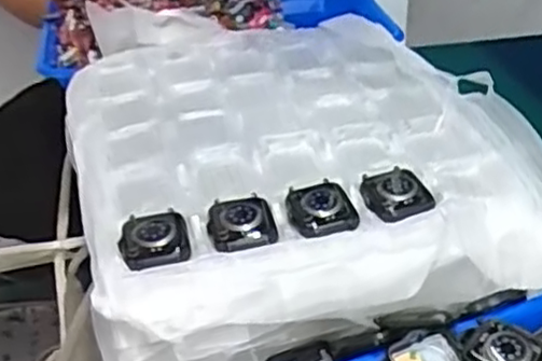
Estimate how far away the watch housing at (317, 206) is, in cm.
45.3
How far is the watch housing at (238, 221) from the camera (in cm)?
44.1
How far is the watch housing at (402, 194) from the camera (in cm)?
46.0
